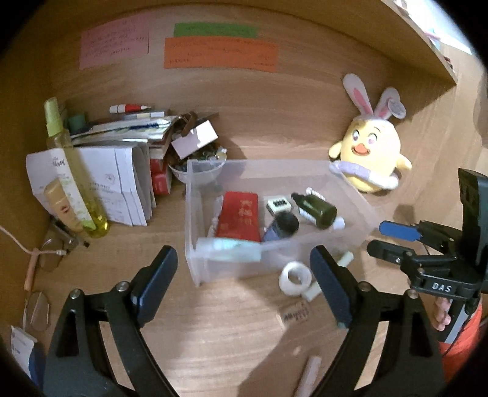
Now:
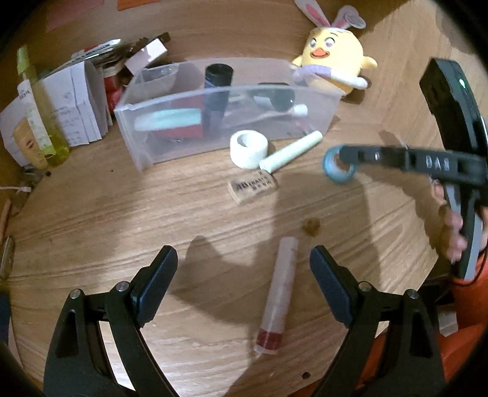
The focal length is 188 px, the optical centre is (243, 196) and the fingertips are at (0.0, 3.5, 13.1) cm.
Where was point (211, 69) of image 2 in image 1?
[279, 221]
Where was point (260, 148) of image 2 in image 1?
[306, 286]
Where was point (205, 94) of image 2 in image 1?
[268, 240]
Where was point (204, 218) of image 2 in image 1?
[257, 337]
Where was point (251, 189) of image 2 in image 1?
[295, 319]
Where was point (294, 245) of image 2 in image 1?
[318, 361]
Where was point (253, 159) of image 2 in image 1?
[298, 292]
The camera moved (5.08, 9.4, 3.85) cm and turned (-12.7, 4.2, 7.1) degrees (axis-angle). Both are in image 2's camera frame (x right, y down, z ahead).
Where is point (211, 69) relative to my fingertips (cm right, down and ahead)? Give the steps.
Match in image 1: (279, 221)
Lens distortion: too large to triangulate
Estimated depth ≈ 13.7 cm
Right of the camera ≈ -2.8 cm
Down from the camera ≈ -11.4 cm
From the fingertips = (right, down, depth) - fingertips = (-2.8, -11.4, 13.7) - (0.0, 3.5, 13.1) = (-2.8, -14.9, 0.6) cm
Between the fingers? no
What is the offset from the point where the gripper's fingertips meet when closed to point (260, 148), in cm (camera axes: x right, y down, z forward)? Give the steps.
Match in image 1: (306, 286)
Lens distortion: too large to triangulate
Estimated depth ≈ 17.2 cm
Right of the camera = (x - centre x) × depth / focal length = (260 - 243) × 17.2 / 188 = 1.6 cm
Down from the camera = (y - centre y) × depth / focal length = (148 - 196) × 17.2 / 188 = -4.4 cm
From the fingertips = (right, down, depth) - fingertips = (1.6, -4.4, 17.2) - (0.0, 3.5, 13.1) = (1.6, -7.9, 4.1) cm
Between the fingers? no
